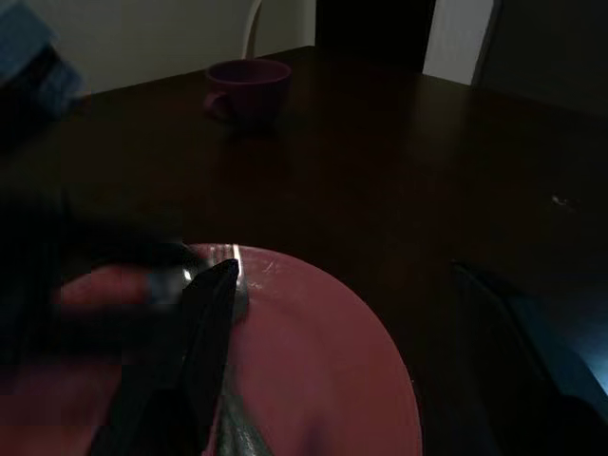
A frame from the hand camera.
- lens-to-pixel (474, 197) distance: 34.6 cm
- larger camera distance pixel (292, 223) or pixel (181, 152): pixel (181, 152)
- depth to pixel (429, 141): 44.3 cm
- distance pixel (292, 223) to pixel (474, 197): 16.9 cm
